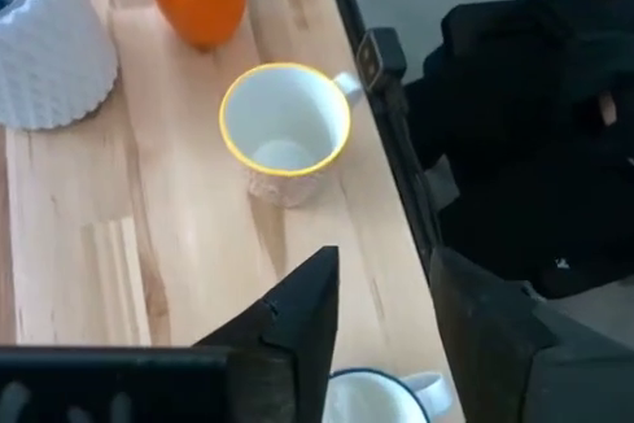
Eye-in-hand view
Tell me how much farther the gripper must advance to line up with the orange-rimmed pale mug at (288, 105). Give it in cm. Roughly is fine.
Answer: 23 cm more.
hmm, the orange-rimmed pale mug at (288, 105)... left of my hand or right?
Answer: Left, as far as I can tell.
